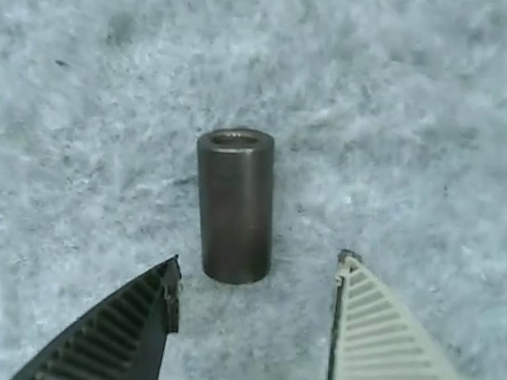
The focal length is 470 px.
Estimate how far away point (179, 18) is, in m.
0.104
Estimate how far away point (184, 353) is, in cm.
14.2
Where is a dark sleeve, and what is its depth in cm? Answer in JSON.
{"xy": [236, 206], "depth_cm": 10.7}
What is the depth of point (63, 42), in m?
0.108
